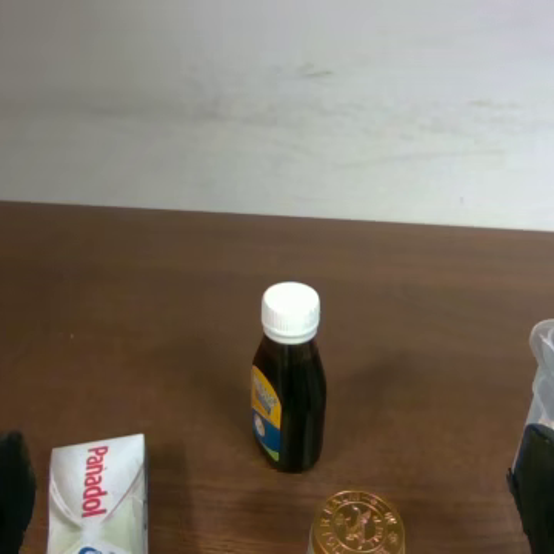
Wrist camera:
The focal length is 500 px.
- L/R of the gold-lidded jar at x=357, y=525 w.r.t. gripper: Right.
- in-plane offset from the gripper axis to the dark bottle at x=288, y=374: 0.6 centimeters right; 8.8 centimeters down.
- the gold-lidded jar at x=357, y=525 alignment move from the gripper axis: 3.5 centimeters right; 11.5 centimeters down.
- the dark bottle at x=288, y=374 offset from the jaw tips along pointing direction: 14.2 centimeters.
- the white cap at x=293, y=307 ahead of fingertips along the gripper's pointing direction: 15.0 centimeters.
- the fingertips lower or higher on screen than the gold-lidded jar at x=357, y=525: Higher.
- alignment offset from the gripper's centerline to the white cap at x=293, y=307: 0.8 centimeters right; 5.2 centimeters down.
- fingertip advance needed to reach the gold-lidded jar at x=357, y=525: 7.3 centimeters.
